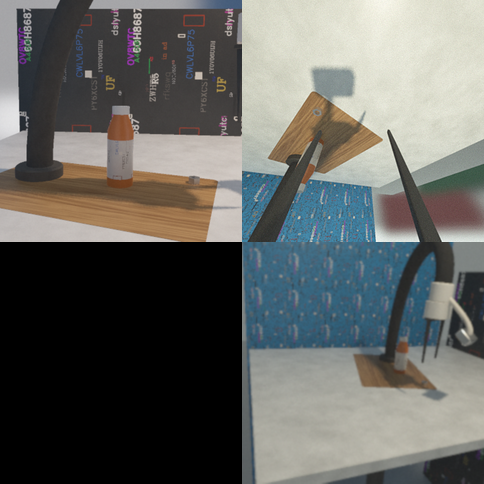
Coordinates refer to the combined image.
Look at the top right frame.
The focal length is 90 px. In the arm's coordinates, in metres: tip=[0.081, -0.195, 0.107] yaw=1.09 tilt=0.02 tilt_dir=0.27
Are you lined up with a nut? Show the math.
Nut: at (317, 113)
Where the gripper would land: (356, 92)
Error right in the image ≈ -0.100 m
Error up in the image ≈ -0.050 m
Image right, in the arm's axes = (cos(yaw), sin(yaw)) = (cos(1.09), sin(1.09)) = (0.462, 0.887)
Image up, in the arm's axes = (-sin(yaw), cos(yaw)) = (-0.887, 0.462)
Move = error right × image right + error up × image up = -0.100 × (0.462, 0.887) + (-0.050) × (-0.887, 0.462) = (-0.002, -0.112) m
Target = tip + move = (0.081, -0.195) + (-0.002, -0.112) = (0.079, -0.307) m
Distance to move = √((-0.002)² + (-0.112)²) = 0.112 m
Lined up (within 0.02 m)? 0.112 ≥ 0.02, so no
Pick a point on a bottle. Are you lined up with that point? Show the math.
Bottle: at (311, 164)
Where the gripper would land: (356, 92)
Error right in the image ≈ -0.123 m
Error up in the image ≈ -0.159 m
Image right, in the arm's axes = (cos(yaw), sin(yaw)) = (cos(1.09), sin(1.09)) = (0.462, 0.887)
Image up, in the arm's axes = (-sin(yaw), cos(yaw)) = (-0.887, 0.462)
Move = error right × image right + error up × image up = -0.123 × (0.462, 0.887) + (-0.159) × (-0.887, 0.462) = (0.084, -0.183) m
Target = tip + move = (0.081, -0.195) + (0.084, -0.183) = (0.165, -0.378) m
Distance to move = √(0.084² + (-0.183)²) = 0.201 m
Lined up (within 0.02 m)? 0.201 ≥ 0.02, so no
